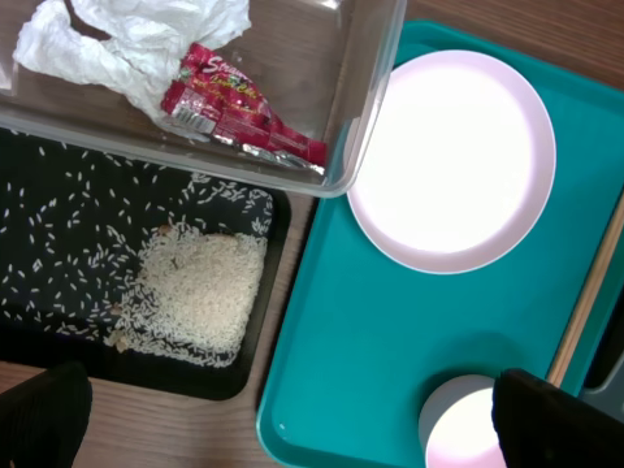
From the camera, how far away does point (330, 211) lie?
0.369m

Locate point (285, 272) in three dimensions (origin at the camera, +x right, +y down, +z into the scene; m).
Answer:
(-0.024, 0.034, 0.373)

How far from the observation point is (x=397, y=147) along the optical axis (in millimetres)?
366

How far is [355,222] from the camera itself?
37.5 cm

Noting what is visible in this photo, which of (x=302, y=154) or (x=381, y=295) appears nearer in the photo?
(x=302, y=154)

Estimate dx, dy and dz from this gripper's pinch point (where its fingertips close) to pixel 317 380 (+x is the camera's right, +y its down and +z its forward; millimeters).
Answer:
(10, 103, 300)

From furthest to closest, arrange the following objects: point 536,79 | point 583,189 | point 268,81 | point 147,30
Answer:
point 583,189
point 536,79
point 268,81
point 147,30

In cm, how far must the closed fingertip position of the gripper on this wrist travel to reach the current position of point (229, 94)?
27.4

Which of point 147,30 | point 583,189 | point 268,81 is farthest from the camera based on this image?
point 583,189

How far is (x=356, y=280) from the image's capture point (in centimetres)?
38.5

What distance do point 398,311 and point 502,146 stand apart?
0.175 metres

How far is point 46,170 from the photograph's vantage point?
330 millimetres

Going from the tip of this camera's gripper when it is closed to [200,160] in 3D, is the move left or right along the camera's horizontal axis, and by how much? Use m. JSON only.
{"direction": "left", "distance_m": 0.068}

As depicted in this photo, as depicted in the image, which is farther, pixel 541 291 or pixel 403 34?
pixel 541 291

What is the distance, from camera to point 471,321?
0.409 meters

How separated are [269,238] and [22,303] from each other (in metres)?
0.216

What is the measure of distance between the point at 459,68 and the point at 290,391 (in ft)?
1.050

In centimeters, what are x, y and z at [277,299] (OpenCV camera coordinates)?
(-3.1, 5.9, 37.6)

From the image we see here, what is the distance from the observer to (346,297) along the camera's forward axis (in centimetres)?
38.6

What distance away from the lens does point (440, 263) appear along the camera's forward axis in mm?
384

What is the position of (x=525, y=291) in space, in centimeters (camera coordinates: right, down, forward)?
(20.5, 5.6, 41.2)

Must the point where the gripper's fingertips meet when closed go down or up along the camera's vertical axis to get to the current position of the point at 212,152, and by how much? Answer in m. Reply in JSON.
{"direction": "up", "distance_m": 0.098}

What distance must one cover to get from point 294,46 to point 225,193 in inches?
5.24

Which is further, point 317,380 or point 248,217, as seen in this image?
point 317,380

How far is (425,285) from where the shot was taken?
0.396m

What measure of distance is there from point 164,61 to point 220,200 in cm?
11.5

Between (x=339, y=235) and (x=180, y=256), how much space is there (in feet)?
0.458
